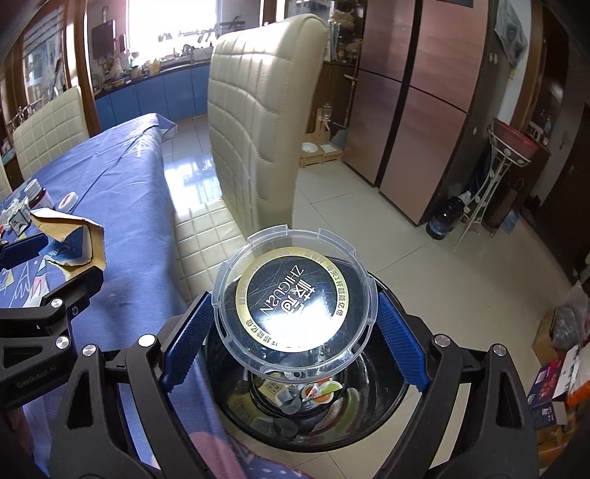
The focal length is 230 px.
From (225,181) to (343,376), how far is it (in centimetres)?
53.9

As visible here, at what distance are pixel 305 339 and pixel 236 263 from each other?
57 mm

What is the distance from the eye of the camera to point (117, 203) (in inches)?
8.88

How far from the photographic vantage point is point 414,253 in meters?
1.20

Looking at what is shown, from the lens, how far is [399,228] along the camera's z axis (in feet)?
4.37

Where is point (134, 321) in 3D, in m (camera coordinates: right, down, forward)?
(-0.125, 0.067, 0.137)

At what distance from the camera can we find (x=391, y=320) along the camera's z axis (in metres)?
0.09

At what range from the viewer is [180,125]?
8.120ft

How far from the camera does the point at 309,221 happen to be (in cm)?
132.5

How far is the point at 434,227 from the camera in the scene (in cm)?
127.4

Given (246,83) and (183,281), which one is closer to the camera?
(246,83)

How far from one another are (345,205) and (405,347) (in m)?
1.42

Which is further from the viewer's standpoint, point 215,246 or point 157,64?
point 157,64

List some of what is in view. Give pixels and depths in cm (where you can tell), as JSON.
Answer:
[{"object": "bin", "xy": [387, 398]}, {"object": "lid", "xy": [295, 306], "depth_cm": 10.9}]

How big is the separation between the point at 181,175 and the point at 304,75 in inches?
70.00

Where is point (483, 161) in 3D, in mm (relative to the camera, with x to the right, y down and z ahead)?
(1377, -549, 1158)

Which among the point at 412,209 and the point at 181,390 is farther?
the point at 412,209

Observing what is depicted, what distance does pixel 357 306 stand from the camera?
4.28 inches
